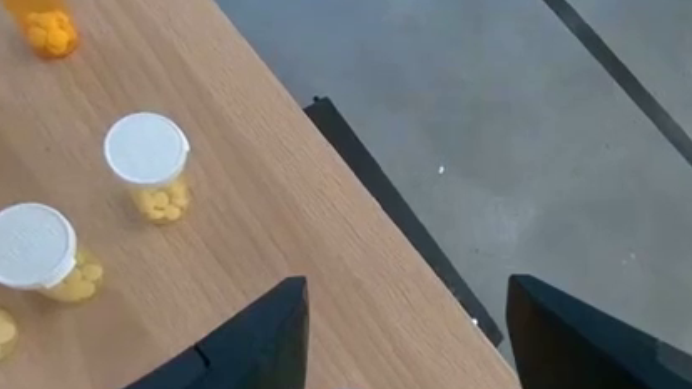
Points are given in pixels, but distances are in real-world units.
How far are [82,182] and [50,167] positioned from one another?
1.5cm

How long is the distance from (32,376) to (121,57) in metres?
0.145

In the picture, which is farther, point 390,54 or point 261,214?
point 390,54

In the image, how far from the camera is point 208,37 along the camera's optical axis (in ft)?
0.893

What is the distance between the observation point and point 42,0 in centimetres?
22.2

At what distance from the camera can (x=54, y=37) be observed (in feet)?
0.797

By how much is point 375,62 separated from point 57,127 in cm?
128.2

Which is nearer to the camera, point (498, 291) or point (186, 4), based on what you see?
point (186, 4)

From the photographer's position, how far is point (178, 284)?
9.15 inches

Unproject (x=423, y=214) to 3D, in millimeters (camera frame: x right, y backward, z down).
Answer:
(195, -1347, 50)

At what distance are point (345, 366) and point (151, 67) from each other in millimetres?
166

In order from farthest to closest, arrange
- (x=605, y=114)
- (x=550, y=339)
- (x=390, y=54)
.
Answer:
(x=605, y=114), (x=390, y=54), (x=550, y=339)

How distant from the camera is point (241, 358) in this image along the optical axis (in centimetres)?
7.0

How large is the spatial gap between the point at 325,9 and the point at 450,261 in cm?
75.8

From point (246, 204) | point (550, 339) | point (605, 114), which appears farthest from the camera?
point (605, 114)

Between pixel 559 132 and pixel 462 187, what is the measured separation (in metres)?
0.366

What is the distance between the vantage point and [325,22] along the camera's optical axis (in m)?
1.474

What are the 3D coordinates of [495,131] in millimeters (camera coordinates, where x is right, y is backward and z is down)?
(411, -1474, -174)

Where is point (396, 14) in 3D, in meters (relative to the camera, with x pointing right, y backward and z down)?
(0.145, -1.531, -0.509)

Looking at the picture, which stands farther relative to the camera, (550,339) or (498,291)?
(498,291)

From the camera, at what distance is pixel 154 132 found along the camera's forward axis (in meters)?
0.188

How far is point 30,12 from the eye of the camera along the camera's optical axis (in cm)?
22.7

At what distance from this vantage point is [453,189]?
138.8 cm
